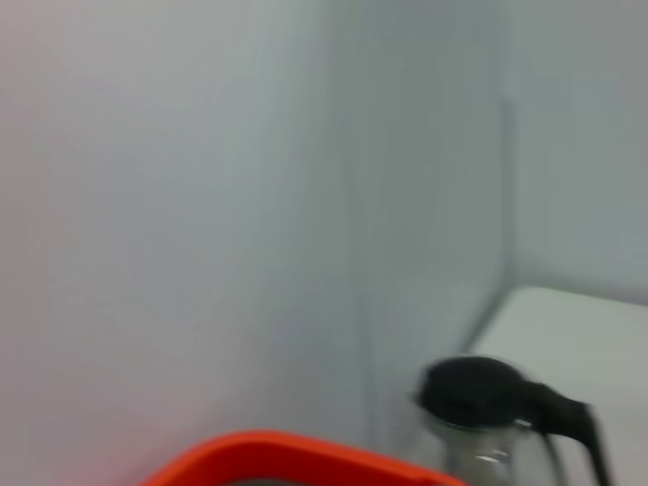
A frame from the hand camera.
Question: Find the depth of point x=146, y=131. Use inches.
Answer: 14.8 in

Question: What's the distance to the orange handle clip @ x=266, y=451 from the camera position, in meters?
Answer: 0.418 m

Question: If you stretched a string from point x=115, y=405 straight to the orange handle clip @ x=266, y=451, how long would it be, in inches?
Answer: 3.1 in

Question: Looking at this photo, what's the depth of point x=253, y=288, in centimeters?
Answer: 46.2 cm

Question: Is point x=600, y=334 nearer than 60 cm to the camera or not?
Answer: no

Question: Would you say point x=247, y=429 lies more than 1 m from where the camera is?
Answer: no

